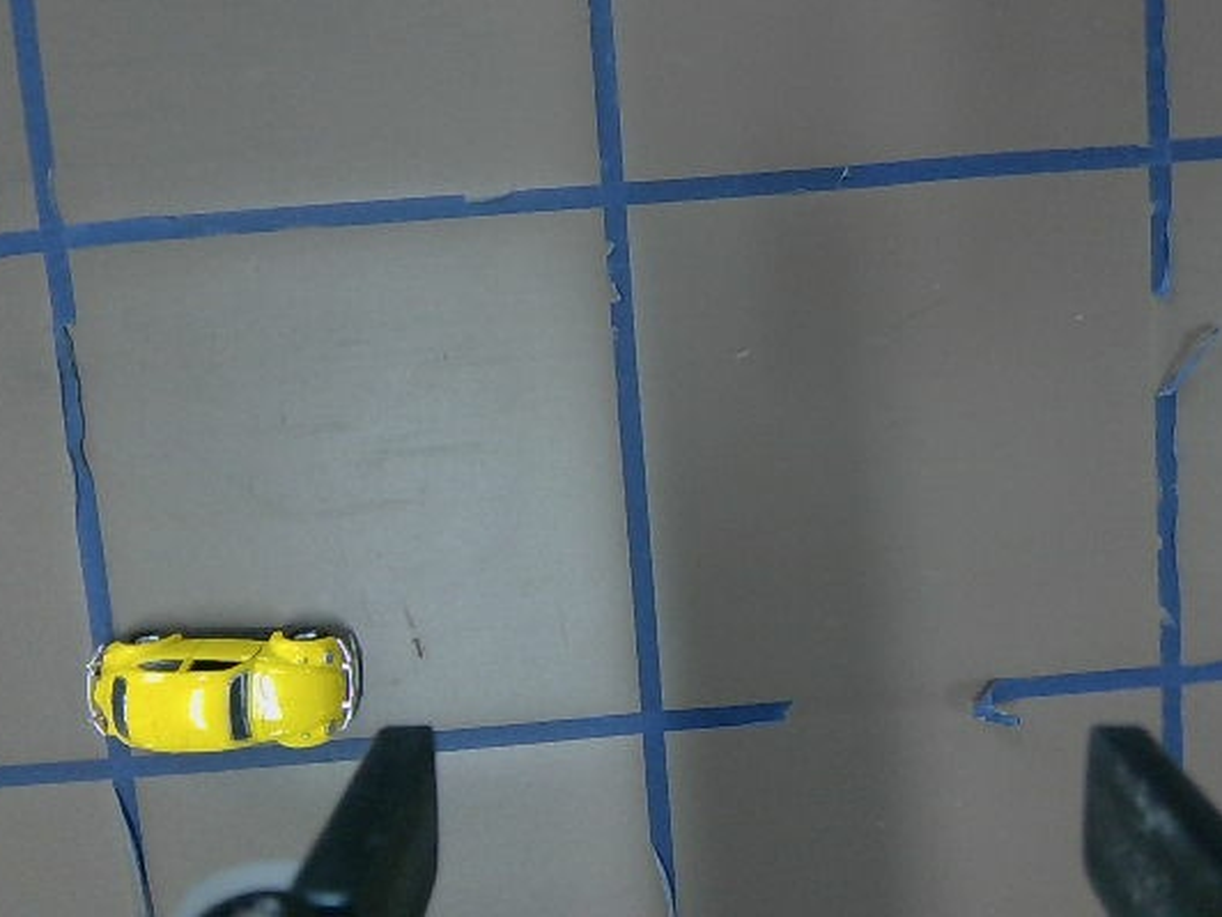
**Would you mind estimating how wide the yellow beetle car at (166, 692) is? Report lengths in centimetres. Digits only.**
4.8

